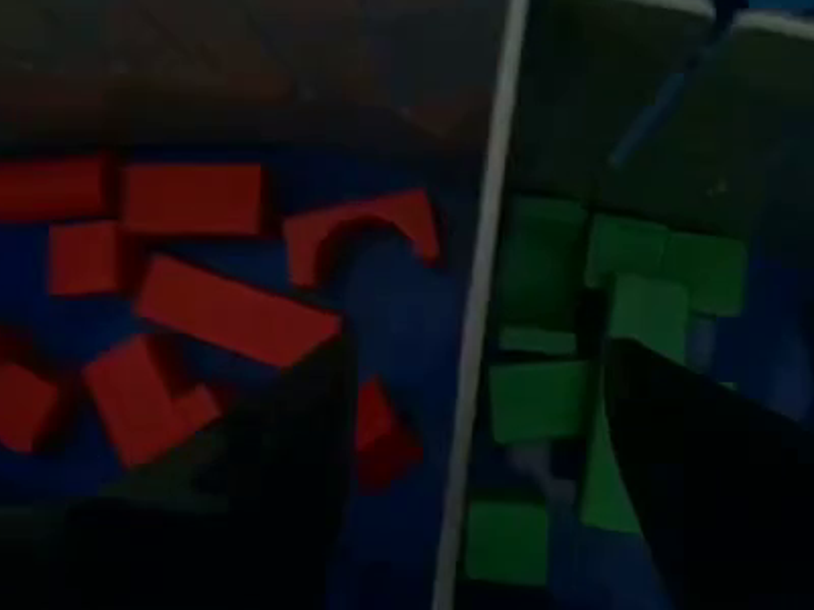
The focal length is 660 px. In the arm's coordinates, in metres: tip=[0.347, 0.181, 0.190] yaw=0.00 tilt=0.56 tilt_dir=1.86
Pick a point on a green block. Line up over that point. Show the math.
Green block: at (538, 389)
Going straight down, the gripper lands at: (525, 371)
Offset right in the picture ~ 0.004 m
Offset up in the picture ~ -0.007 m
Picture right, in the arm's axes = (cos(yaw), sin(yaw)) = (cos(0.00), sin(0.00)) = (1.000, 0.000)
Picture up, in the arm's axes = (-sin(yaw), cos(yaw)) = (0.000, 1.000)
Move = offset right * picture right + offset up * picture up = 0.004 * (1.000, 0.000) + (-0.007) * (0.000, 1.000) = (0.004, -0.007) m
New position = tip + move = (0.347, 0.181) + (0.004, -0.007) = (0.351, 0.174) m
Distance to move = sqrt(0.004**2 + (-0.007)**2) = 0.008 m
Lined up already (within 0.02 m)? 0.008 < 0.02, so yes
